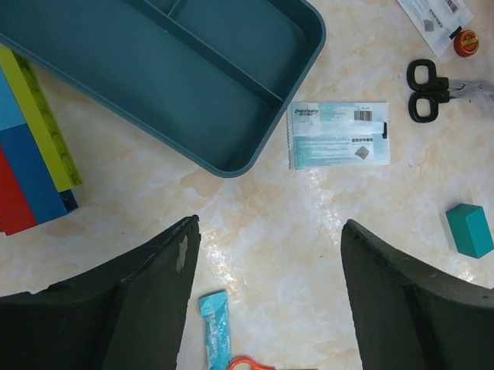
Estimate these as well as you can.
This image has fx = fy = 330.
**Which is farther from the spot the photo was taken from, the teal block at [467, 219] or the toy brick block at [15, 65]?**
The teal block

